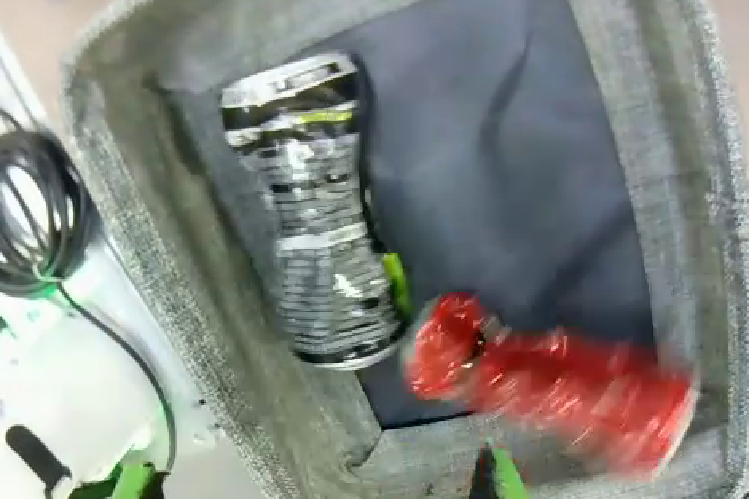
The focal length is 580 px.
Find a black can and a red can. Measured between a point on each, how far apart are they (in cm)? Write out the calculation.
Black can: pixel (319, 223), depth ≈ 23.3 cm
Red can: pixel (541, 381), depth ≈ 23.0 cm
Gap across the image ≈ 11.5 cm
Depth gap = 23.3 − 23.0 = 0.3 cm
Distance = √(gap across the image² + depth gap²) = √(11.5² + 0.3²) = 11.5 cm
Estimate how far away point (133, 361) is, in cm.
52.7
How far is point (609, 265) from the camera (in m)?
0.248
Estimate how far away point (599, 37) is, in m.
0.197
